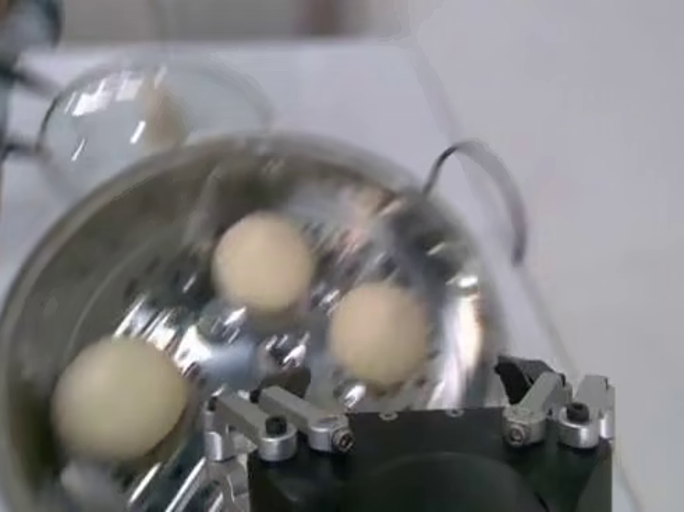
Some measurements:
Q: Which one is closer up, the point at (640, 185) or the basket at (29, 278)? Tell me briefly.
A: The basket at (29, 278) is closest.
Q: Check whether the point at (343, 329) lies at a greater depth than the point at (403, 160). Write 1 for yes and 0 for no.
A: 0
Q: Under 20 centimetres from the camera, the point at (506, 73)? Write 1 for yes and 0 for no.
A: 0
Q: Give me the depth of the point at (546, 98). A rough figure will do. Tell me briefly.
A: 50 centimetres, roughly.
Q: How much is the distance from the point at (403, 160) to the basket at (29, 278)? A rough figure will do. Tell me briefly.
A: ~49 centimetres
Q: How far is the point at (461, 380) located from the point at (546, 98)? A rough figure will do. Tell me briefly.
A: It's about 36 centimetres.
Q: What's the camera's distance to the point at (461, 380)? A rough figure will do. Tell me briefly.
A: The depth is 32 centimetres.
